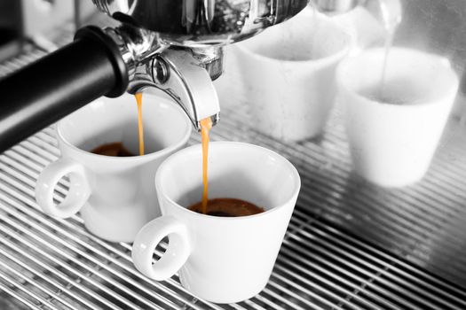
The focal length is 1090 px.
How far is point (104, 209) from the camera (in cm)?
53.3
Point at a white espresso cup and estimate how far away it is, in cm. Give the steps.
Position in the image: (216, 237)
Edge pixels: (159, 280), (271, 151)
Size in the image = √((271 − 159)² + (280 − 151)²) = 171 px
True size ≈ 7.9 cm
Distance from the camera = focal length × true size ÷ size in the image = 1090 × 7.9 ÷ 171 = 50.4 cm
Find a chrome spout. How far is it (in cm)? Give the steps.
Position in the image: (172, 71)
Edge pixels: (106, 30), (219, 106)
Size in the image = √((219 − 106)² + (106 − 30)²) = 136 px
True size ≈ 5.7 cm
Distance from the camera = focal length × true size ÷ size in the image = 1090 × 5.7 ÷ 136 = 45.7 cm
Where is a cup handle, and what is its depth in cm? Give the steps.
Position in the image: (151, 244)
Edge pixels: (146, 275), (176, 219)
Size in the image = √((176 − 146)² + (275 − 219)²) = 64 px
True size ≈ 2.8 cm
Distance from the camera = focal length × true size ÷ size in the image = 1090 × 2.8 ÷ 64 = 47.7 cm
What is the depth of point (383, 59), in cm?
51.2
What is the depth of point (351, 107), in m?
0.519
